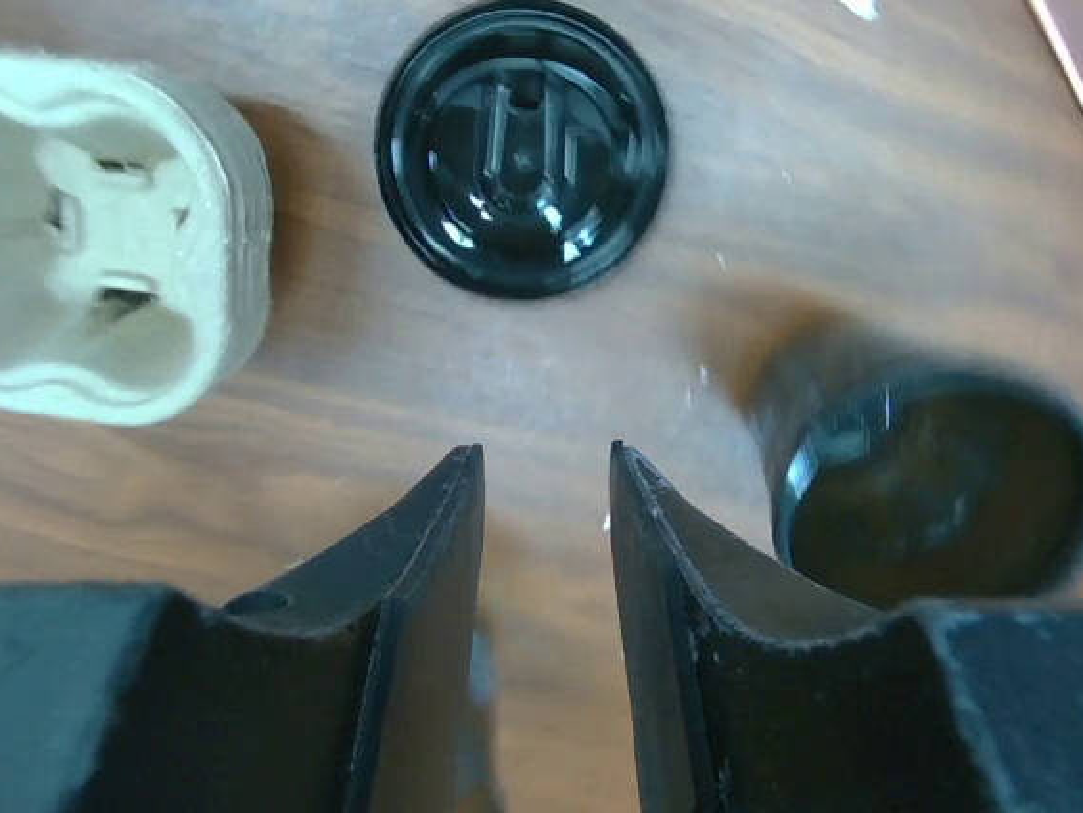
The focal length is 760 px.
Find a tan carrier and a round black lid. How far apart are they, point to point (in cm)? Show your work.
Tan carrier: pixel (85, 238), depth ≈ 25.5 cm
Round black lid: pixel (520, 142), depth ≈ 24.4 cm
Difference across the image ≈ 15.2 cm
Depth difference = 25.5 - 24.4 = 1.1 cm
Total distance = √(difference across the image² + depth difference²) = √(15.2² + 1.1²) = 15.2 cm
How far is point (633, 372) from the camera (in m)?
0.30
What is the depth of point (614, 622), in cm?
33.3
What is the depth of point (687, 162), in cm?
27.3
